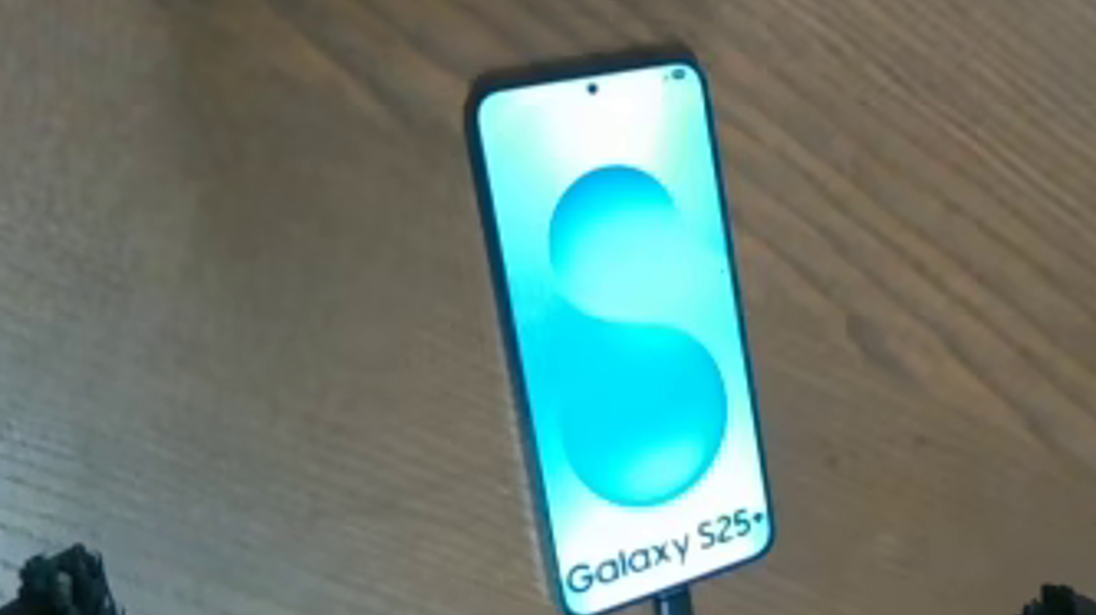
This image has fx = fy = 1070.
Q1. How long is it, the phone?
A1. 159 mm

